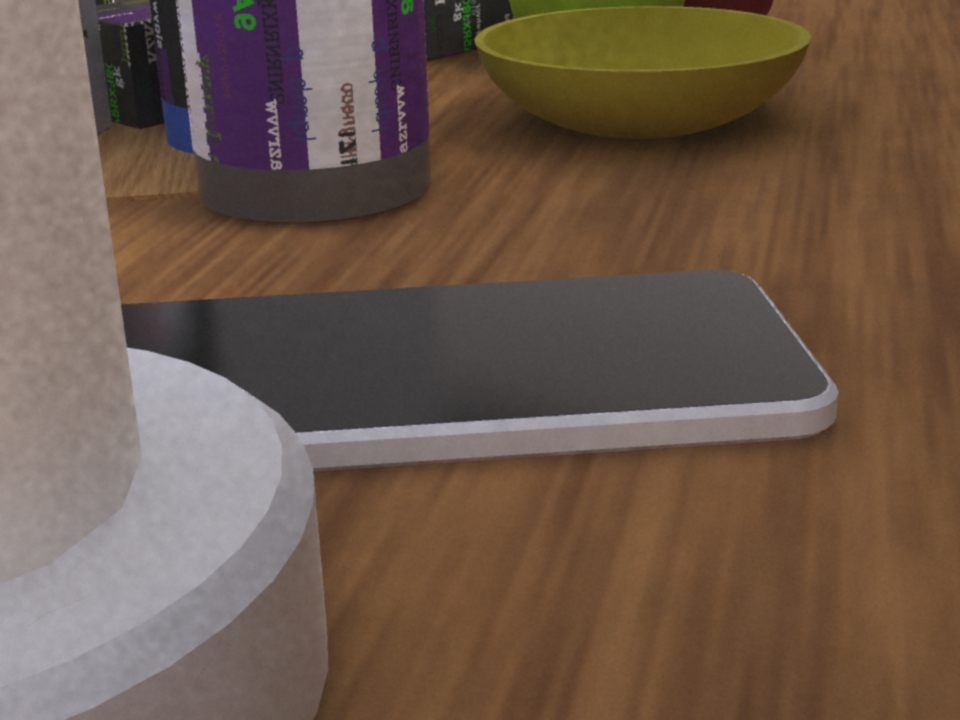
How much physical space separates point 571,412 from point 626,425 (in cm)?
1.0

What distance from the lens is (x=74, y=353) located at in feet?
0.557

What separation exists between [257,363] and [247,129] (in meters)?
0.118

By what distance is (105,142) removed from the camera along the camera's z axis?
19.02 inches

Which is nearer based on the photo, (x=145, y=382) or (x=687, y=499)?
(x=145, y=382)

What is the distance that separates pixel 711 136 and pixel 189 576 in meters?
0.341

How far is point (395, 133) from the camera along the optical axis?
0.399 metres

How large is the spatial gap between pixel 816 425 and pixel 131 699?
15.5 cm

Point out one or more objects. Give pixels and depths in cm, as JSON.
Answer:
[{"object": "phone", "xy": [507, 366], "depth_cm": 28.6}]

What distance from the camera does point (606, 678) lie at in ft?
0.671

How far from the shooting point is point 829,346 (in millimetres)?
311

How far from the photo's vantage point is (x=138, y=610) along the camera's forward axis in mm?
161

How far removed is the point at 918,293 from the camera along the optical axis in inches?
13.33

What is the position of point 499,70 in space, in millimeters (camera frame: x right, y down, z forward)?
(6, -94, 462)

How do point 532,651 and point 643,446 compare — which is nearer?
point 532,651

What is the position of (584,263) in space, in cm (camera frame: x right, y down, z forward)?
(2.7, -2.5, 36.5)

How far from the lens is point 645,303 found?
1.035 feet

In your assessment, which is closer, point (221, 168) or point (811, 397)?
point (811, 397)
